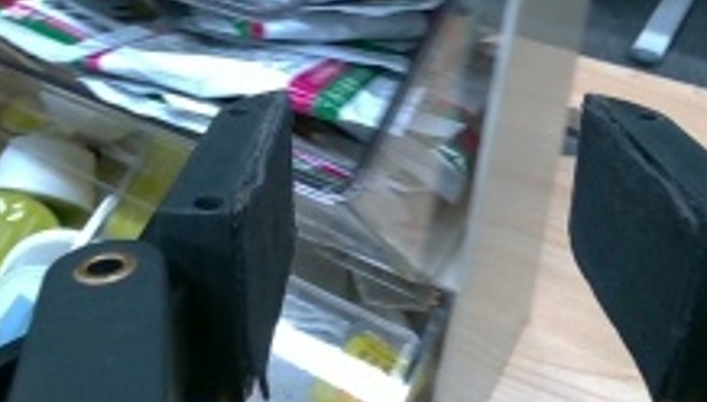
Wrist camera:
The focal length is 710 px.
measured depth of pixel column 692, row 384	82 mm
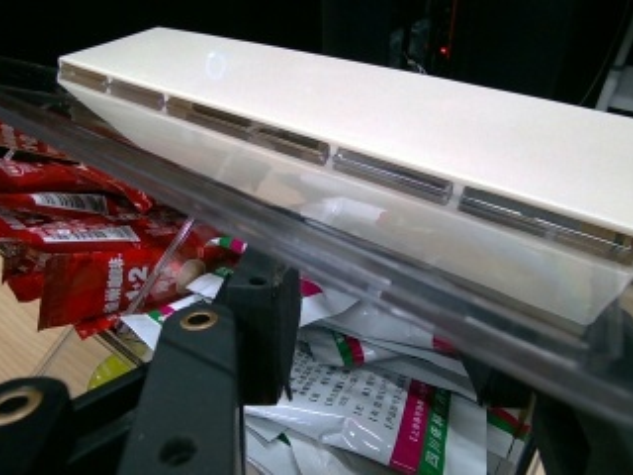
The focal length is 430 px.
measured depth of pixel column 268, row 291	78 mm
